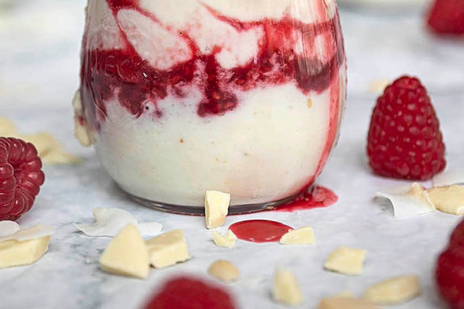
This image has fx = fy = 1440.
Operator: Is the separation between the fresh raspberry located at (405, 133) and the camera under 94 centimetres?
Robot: Yes.
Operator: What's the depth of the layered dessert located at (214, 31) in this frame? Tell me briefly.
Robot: Roughly 35.2 centimetres from the viewpoint.
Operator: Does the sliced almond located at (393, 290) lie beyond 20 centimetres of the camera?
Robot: Yes.
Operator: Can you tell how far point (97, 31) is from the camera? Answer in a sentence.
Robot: The camera is 37.1 centimetres from point (97, 31).
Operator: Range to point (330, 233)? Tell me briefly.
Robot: 36.1 centimetres, roughly.
